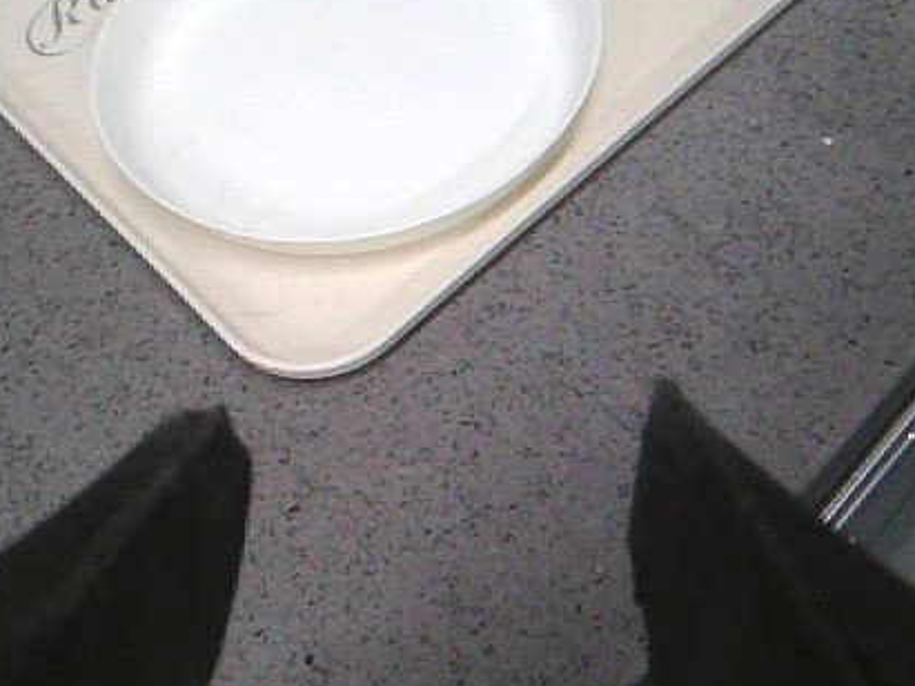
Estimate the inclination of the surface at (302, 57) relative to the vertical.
89 degrees
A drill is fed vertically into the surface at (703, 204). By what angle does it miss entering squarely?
0 degrees
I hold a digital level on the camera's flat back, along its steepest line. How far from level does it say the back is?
31 degrees
